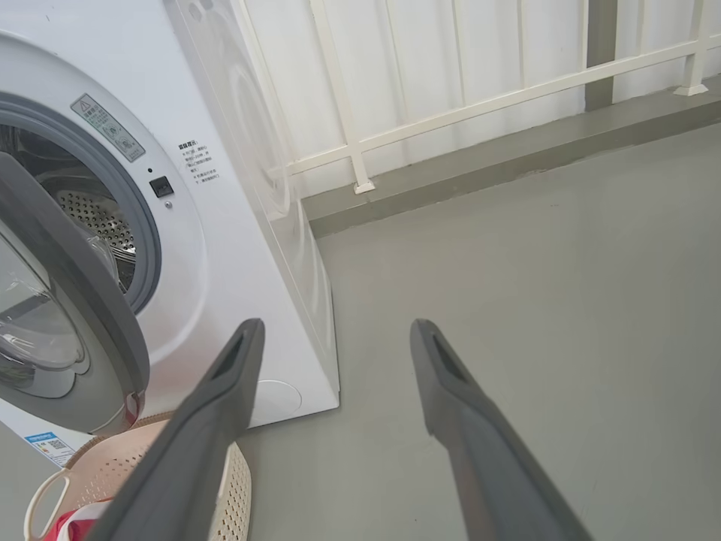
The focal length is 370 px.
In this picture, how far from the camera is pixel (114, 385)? 31.8 cm
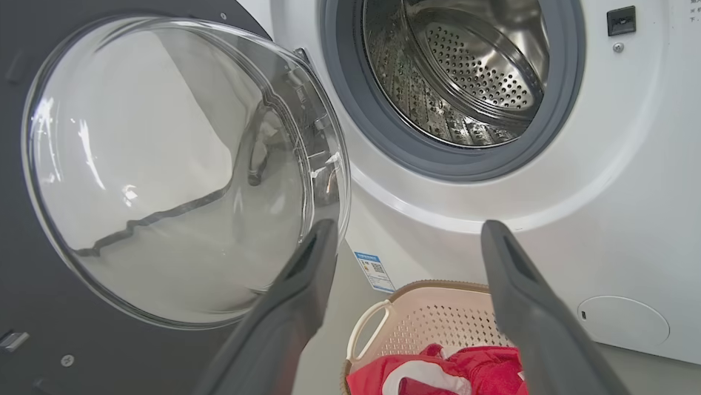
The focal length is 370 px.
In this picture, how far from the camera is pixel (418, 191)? 51.5 cm
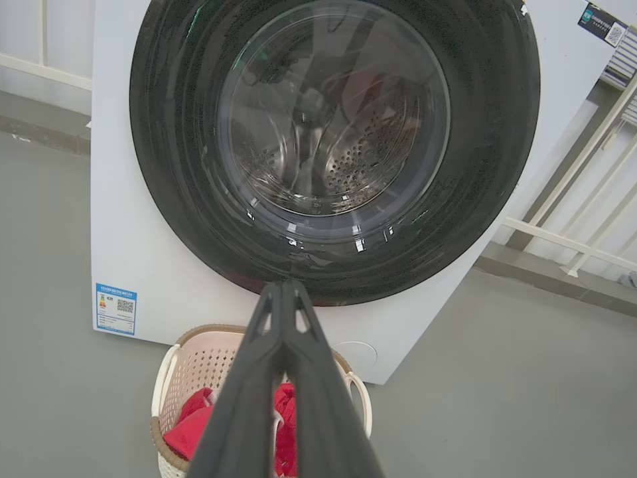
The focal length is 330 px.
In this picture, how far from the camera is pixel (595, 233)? 122.9 cm
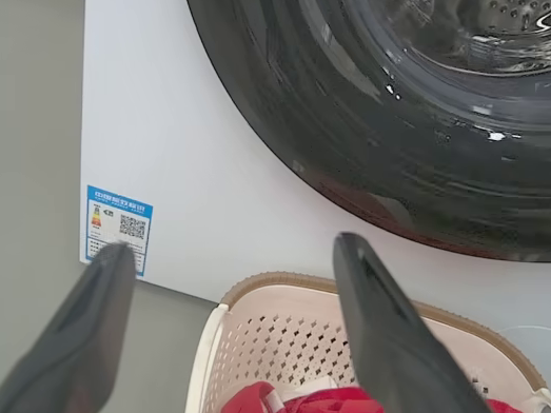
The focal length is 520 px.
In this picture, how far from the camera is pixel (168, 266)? 49.4 cm
